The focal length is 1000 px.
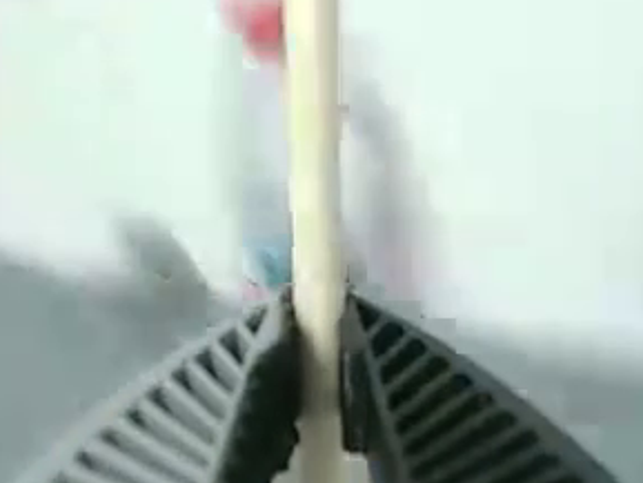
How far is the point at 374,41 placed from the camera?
511mm

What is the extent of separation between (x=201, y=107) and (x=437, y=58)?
0.142 m

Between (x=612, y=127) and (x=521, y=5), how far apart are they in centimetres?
8.0

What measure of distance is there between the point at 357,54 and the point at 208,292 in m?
0.200

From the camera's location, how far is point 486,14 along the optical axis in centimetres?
48.5

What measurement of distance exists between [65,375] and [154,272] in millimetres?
80

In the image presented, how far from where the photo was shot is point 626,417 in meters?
0.539

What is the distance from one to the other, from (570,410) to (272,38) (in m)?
0.262

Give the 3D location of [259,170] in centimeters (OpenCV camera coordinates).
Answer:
(-2.9, -3.4, 47.6)

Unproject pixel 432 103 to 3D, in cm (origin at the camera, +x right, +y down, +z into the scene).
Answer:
(5.9, -7.2, 52.2)

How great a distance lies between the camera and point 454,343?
595 millimetres

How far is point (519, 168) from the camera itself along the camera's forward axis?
530 millimetres

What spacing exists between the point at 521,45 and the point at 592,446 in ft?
0.690

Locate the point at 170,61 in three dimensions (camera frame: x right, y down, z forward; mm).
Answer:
(-84, -100, 554)

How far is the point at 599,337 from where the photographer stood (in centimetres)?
57.6

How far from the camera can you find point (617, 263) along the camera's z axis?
0.545 metres

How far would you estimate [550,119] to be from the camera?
1.666ft

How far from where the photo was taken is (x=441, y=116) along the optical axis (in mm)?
525
